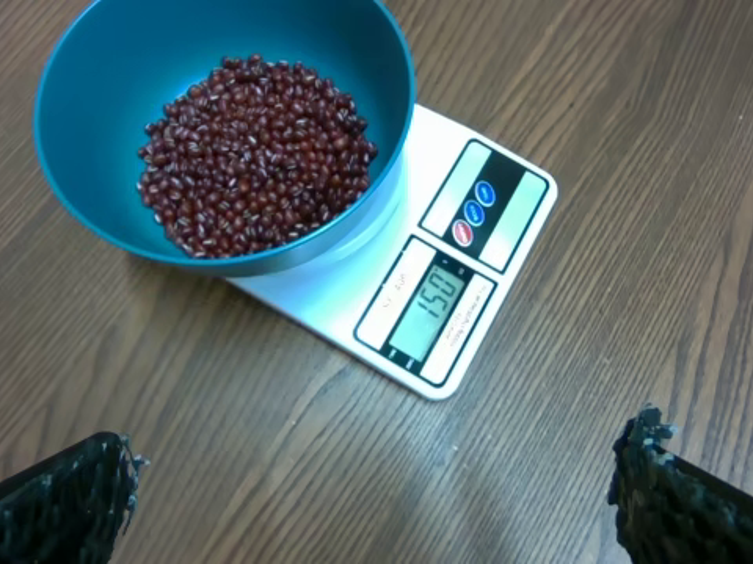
the display at (424,320) est. width (cm) = 2.1
length of the display at (424,320) (cm) = 5.1
the blue bowl at (141,47) depth (from camera) (cm) = 26.3
